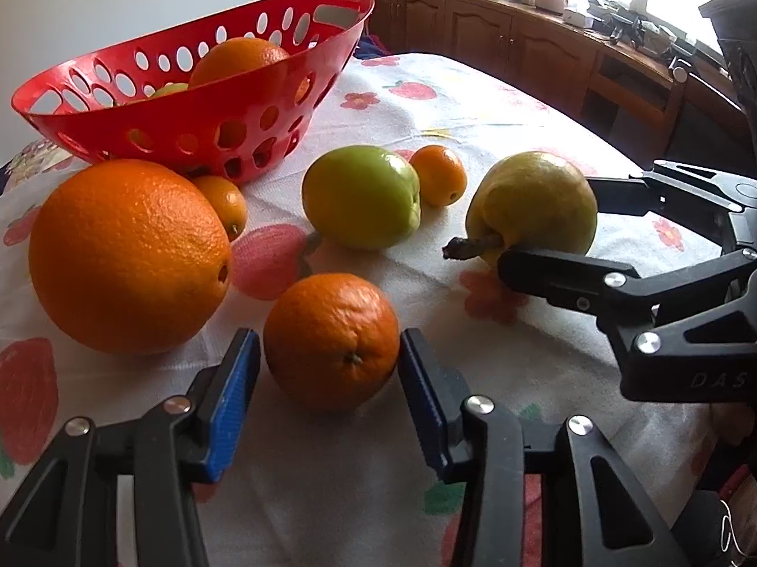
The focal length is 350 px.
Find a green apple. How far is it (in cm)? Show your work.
Location: (360, 194)
Endpoints: (302, 197), (419, 197)
Size in the image = 419 − 302 = 117 px
Actual size ≈ 5.1 cm
Depth = focal length × actual size / size in the image = 350 × 5.1 / 117 = 15.3 cm
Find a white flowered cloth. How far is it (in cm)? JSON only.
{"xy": [325, 514], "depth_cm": 9.2}
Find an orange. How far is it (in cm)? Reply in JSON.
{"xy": [131, 251], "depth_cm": 9.5}
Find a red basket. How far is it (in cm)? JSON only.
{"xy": [235, 126], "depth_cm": 15.1}
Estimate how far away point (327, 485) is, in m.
0.099
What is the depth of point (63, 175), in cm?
25.9
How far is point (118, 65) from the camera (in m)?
0.238
